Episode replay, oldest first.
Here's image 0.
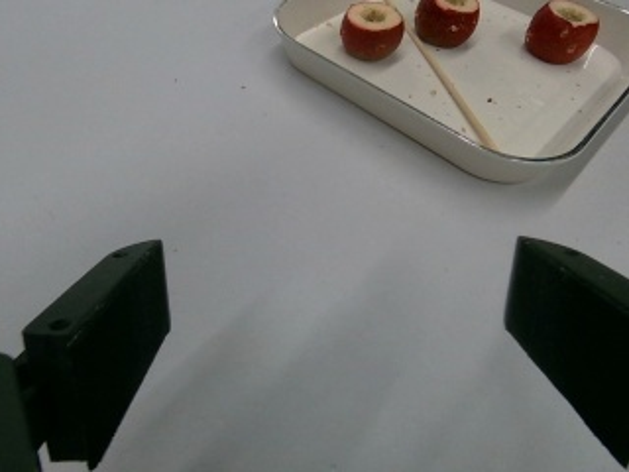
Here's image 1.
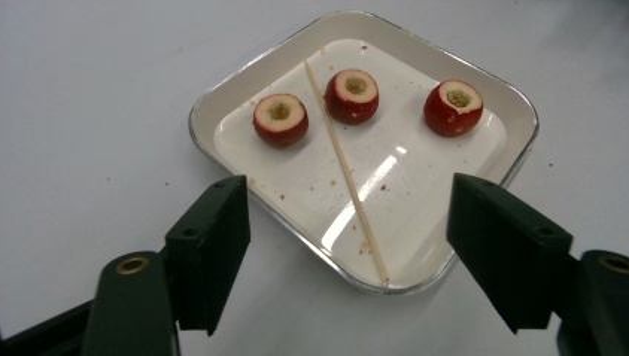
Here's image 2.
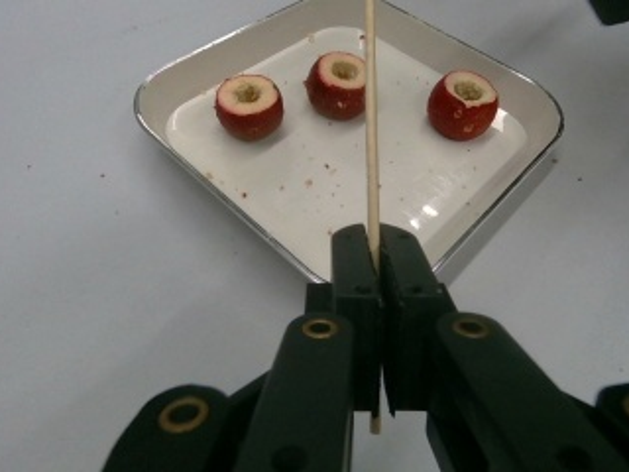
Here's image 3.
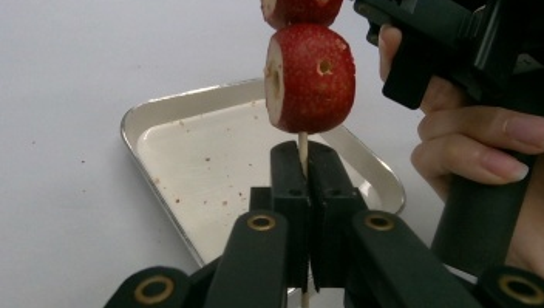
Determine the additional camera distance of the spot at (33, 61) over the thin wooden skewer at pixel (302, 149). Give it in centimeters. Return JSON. {"estimate_cm": 15.2}
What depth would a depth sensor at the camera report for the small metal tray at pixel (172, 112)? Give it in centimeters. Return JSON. {"estimate_cm": 23.5}
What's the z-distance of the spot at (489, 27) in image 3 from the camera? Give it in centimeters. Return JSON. {"estimate_cm": 10.5}
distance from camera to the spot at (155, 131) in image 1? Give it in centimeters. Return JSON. {"estimate_cm": 18.9}
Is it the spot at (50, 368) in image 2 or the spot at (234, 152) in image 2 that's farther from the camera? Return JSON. {"estimate": "spot at (234, 152) in image 2"}
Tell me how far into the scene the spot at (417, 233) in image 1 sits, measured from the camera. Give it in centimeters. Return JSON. {"estimate_cm": 15.6}
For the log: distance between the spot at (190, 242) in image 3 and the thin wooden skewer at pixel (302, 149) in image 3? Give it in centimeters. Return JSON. {"estimate_cm": 8.9}
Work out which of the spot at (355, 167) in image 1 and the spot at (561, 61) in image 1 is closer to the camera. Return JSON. {"estimate": "spot at (355, 167) in image 1"}
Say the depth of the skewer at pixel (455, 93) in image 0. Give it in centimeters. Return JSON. {"estimate_cm": 19.9}
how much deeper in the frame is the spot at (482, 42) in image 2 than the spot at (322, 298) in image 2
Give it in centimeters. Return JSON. {"estimate_cm": 16.8}
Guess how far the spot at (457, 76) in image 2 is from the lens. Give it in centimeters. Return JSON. {"estimate_cm": 19.3}
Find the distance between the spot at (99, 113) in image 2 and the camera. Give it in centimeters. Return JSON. {"estimate_cm": 20.4}
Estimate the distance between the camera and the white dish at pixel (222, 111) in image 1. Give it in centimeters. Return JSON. {"estimate_cm": 18.9}
